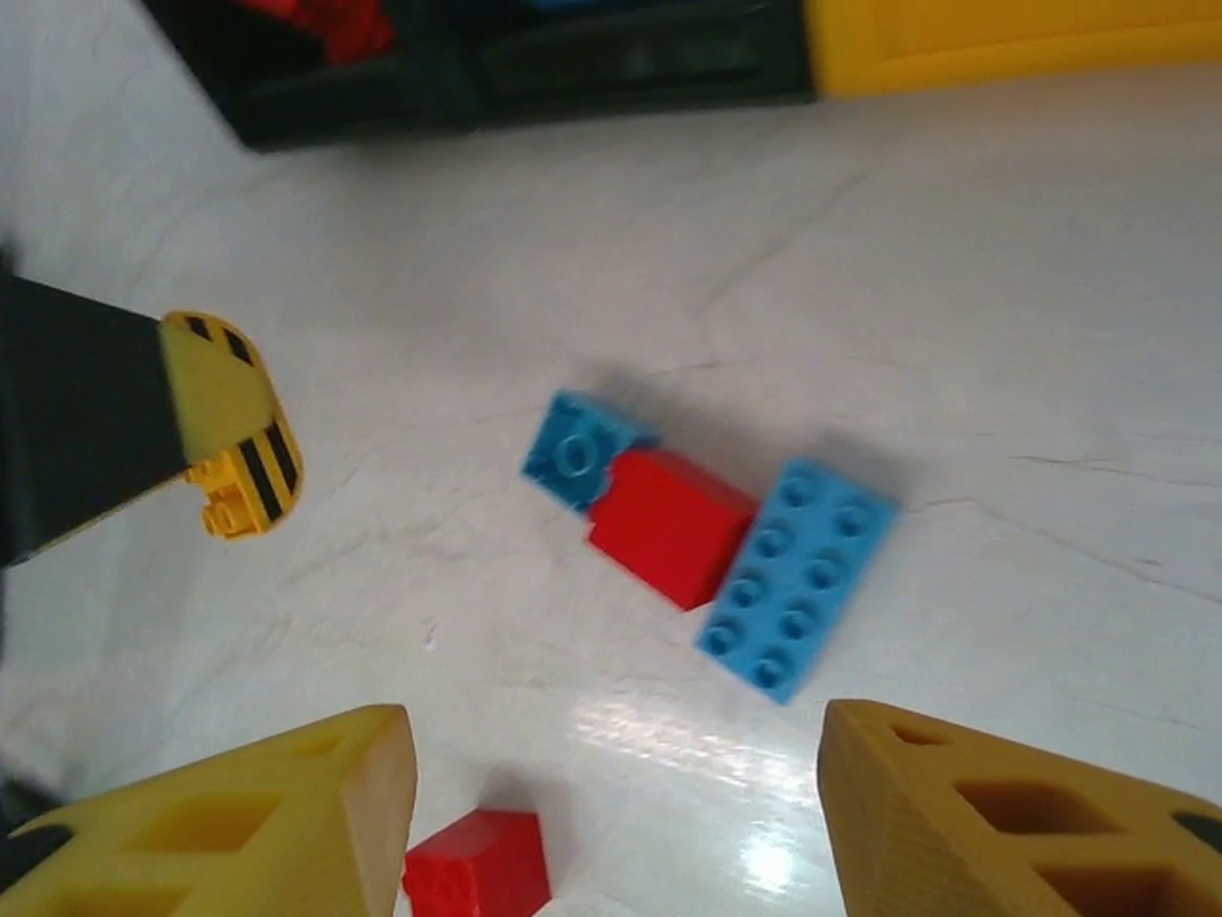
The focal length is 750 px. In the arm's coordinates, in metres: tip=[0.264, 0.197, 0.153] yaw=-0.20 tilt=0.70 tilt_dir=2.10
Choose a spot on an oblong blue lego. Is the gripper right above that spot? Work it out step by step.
Oblong blue lego: pixel (800, 575)
Spot straight below the gripper: (840, 607)
Offset right in the picture ≈ -0.009 m
Offset up in the picture ≈ 0.008 m
Picture right, in the arm's axes = (cos(yaw), sin(yaw)) = (cos(-0.20), sin(-0.20)) = (0.980, -0.199)
Picture up, in the arm's axes = (-sin(yaw), cos(yaw)) = (0.199, 0.980)
Move = offset right * picture right + offset up * picture up = -0.009 * (0.980, -0.199) + 0.008 * (0.199, 0.980) = (-0.007, 0.010) m
Target = tip + move = (0.264, 0.197) + (-0.007, 0.010) = (0.257, 0.207) m
Length of the move = sqrt((-0.007)^2 + 0.010^2) = 0.012 m
Lined up (within 0.02 m)? 0.012 < 0.02, so yes
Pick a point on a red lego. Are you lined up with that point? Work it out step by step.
Red lego: pixel (669, 526)
Spot straight below the gripper: (840, 607)
Offset right in the picture ≈ -0.043 m
Offset up in the picture ≈ 0.022 m
Picture right, in the arm's axes = (cos(yaw), sin(yaw)) = (cos(-0.20), sin(-0.20)) = (0.980, -0.199)
Picture up, in the arm's axes = (-sin(yaw), cos(yaw)) = (0.199, 0.980)
Move = offset right * picture right + offset up * picture up = -0.043 * (0.980, -0.199) + 0.022 * (0.199, 0.980) = (-0.038, 0.030) m
Target = tip + move = (0.264, 0.197) + (-0.038, 0.030) = (0.226, 0.227) m
Length of the move = sqrt((-0.038)^2 + 0.030^2) = 0.048 m
Lined up (within 0.02 m)? 0.048 >= 0.02, so no
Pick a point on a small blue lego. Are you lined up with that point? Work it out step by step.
Small blue lego: pixel (577, 446)
Spot straight below the gripper: (840, 607)
Offset right in the picture ≈ -0.081 m
Offset up in the picture ≈ 0.047 m
Picture right, in the arm's axes = (cos(yaw), sin(yaw)) = (cos(-0.20), sin(-0.20)) = (0.980, -0.199)
Picture up, in the arm's axes = (-sin(yaw), cos(yaw)) = (0.199, 0.980)
Move = offset right * picture right + offset up * picture up = -0.081 * (0.980, -0.199) + 0.047 * (0.199, 0.980) = (-0.070, 0.062) m
Target = tip + move = (0.264, 0.197) + (-0.070, 0.062) = (0.194, 0.259) m
Length of the move = sqrt((-0.070)^2 + 0.062^2) = 0.094 m
Lined up (within 0.02 m)? 0.094 >= 0.02, so no
